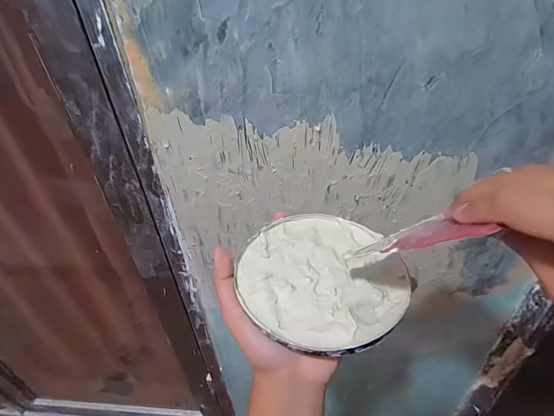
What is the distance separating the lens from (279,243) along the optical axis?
32.0 centimetres

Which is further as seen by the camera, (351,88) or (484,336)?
(484,336)

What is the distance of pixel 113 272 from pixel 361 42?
3.184 ft

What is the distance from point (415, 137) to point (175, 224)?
0.375 m

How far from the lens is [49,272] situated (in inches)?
41.03

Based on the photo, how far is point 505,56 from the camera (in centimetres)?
34.2

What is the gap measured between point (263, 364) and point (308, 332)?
0.049 metres

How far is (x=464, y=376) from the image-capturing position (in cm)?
72.4

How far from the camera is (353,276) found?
0.292 metres

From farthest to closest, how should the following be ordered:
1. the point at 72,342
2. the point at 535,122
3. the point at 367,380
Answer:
the point at 72,342 → the point at 367,380 → the point at 535,122

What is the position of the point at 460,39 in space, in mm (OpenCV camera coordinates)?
(189, -173, 337)

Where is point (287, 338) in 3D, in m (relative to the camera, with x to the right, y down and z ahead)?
(0.008, 0.097, 0.241)

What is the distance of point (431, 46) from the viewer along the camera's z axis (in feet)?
1.124

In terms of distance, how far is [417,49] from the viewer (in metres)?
0.346

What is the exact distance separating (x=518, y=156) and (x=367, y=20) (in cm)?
25.2

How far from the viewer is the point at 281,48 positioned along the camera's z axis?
355 millimetres

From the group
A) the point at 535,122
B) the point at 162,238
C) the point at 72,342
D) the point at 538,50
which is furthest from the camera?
the point at 72,342

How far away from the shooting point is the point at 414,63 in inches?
13.93

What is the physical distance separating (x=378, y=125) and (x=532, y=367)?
0.566 metres

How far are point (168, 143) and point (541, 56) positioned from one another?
436 mm

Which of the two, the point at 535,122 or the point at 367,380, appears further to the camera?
the point at 367,380

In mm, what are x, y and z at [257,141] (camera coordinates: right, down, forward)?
(-25, -87, 420)
